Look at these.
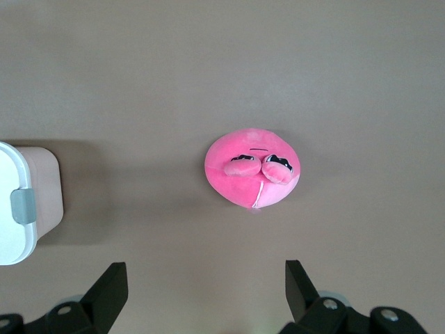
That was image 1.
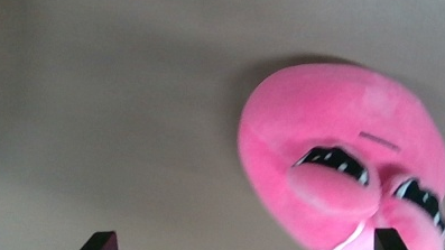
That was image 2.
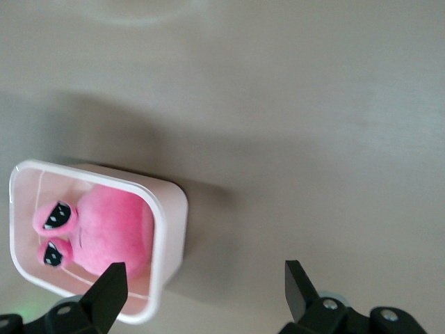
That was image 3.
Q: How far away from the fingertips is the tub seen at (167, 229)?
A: 27.8 cm.
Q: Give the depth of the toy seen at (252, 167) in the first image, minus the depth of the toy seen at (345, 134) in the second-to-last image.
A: 11.4 cm.
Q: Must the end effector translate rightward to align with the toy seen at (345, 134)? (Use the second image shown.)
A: Yes.
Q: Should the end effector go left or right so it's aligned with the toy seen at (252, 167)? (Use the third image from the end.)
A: Right.
